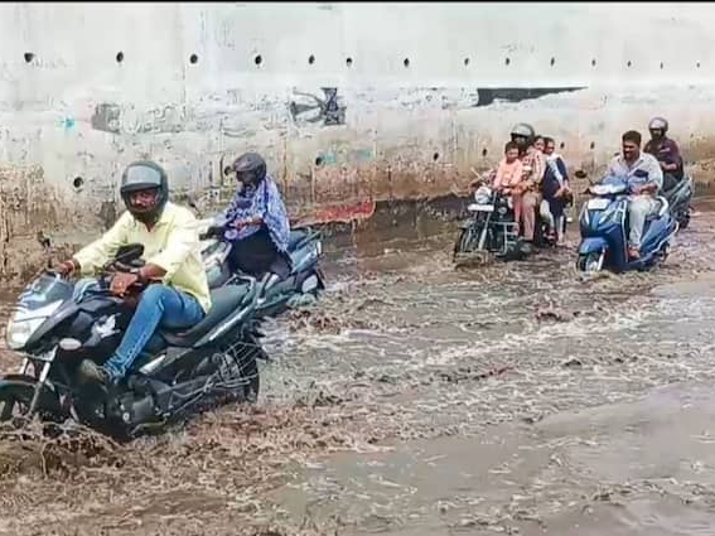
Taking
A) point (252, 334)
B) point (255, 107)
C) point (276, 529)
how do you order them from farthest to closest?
point (255, 107) → point (252, 334) → point (276, 529)

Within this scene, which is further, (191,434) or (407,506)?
(191,434)

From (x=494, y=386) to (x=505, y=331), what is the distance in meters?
1.55

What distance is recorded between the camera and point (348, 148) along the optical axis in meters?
12.5

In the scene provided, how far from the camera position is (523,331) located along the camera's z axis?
846cm

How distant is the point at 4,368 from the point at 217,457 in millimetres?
2455

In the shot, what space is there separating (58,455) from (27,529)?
735 millimetres

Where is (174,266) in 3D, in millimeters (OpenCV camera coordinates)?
(-880, -6, 5464)

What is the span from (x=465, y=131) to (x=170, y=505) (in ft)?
30.9

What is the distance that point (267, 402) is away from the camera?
6505 millimetres

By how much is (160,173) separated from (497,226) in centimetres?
595

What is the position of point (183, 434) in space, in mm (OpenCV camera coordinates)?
(-899, 860, 5870)

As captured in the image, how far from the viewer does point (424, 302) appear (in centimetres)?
947

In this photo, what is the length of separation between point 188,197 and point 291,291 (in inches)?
105

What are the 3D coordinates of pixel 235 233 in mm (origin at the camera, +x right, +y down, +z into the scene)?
(-882, -246, 8199)

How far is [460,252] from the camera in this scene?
1104 centimetres

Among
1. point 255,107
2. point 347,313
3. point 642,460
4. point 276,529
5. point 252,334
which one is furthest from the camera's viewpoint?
point 255,107

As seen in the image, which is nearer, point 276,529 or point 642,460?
point 276,529

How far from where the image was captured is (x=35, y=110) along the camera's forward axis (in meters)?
9.94

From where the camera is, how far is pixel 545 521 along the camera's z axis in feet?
15.5

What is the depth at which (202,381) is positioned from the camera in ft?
19.6

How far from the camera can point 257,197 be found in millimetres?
8250

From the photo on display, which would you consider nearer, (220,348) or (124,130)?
(220,348)
